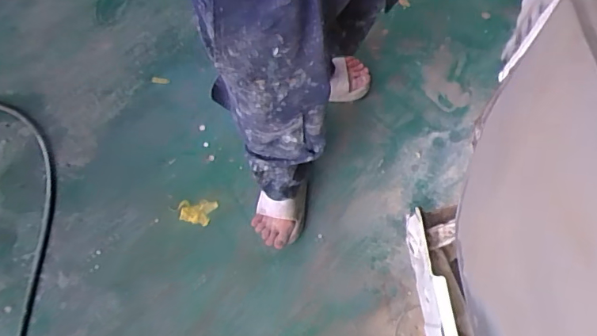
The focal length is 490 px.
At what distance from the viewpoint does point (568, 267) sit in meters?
0.26

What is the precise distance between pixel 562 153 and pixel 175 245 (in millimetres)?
1044

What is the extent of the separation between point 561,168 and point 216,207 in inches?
40.64

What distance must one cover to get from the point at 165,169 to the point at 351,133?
1.594 ft

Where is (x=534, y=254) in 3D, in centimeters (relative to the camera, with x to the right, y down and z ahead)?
(13.5, 5.0, 27.8)

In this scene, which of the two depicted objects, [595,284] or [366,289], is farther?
[366,289]

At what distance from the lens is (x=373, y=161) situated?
1245mm

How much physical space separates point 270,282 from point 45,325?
53.1 cm

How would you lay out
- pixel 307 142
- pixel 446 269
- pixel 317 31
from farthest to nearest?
pixel 307 142, pixel 446 269, pixel 317 31

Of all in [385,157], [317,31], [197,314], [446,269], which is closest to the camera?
[317,31]

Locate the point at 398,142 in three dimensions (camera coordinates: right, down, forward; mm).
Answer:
(260, -67, 1261)

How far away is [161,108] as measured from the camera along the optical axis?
1.28 meters

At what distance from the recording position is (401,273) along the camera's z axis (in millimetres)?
1168

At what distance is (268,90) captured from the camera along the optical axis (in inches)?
24.02

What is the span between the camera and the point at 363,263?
118.7 centimetres

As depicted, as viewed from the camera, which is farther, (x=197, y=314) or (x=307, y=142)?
(x=197, y=314)

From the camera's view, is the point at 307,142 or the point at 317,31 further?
the point at 307,142

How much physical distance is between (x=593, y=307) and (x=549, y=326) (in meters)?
0.03

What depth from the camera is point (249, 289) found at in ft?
3.80

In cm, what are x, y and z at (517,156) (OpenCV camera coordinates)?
(13.1, -0.7, 29.1)

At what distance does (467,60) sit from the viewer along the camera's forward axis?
1296 millimetres

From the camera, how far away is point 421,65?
131.0 cm

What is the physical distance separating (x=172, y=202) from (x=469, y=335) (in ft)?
2.61
